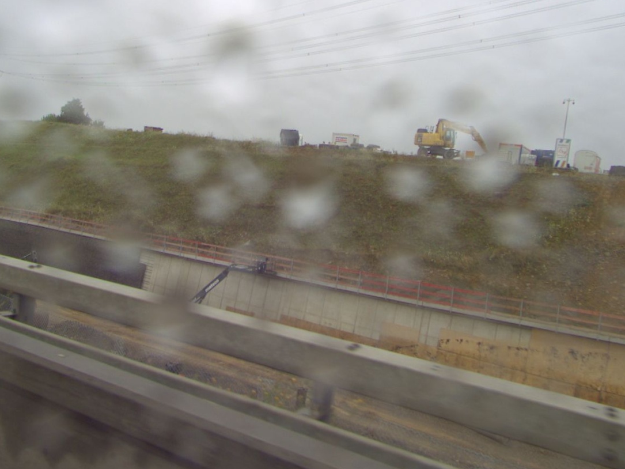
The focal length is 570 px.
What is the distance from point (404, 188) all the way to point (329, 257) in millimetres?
10939

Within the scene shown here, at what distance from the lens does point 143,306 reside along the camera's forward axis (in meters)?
48.3

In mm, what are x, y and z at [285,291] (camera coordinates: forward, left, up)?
(42071, 2055, -4028)

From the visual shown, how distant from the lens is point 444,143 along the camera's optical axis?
5994cm

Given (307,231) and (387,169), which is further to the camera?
(387,169)

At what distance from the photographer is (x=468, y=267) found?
1609 inches

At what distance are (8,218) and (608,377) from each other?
186 feet

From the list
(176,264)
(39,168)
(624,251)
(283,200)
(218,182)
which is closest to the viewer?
(624,251)

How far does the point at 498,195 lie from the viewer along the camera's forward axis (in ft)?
155

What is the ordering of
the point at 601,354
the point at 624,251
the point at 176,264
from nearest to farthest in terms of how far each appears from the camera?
the point at 601,354
the point at 624,251
the point at 176,264

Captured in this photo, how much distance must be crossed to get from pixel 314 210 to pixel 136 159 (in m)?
29.7

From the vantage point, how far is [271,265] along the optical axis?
42.4 meters

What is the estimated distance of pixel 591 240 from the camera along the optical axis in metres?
41.3

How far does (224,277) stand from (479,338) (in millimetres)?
17536

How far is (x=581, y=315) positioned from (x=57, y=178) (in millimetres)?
60274

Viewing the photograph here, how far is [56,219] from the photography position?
182ft

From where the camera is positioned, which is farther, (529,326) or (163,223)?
(163,223)

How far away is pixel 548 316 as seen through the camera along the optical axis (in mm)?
36498

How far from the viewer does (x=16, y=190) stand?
229ft

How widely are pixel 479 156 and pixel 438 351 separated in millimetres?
26473

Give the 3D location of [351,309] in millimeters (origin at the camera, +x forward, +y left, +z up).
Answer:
(39612, -2557, -4890)

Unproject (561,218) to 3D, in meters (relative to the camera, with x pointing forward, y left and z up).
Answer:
(43.76, -17.91, 1.21)

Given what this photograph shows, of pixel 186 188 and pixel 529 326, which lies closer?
pixel 529 326
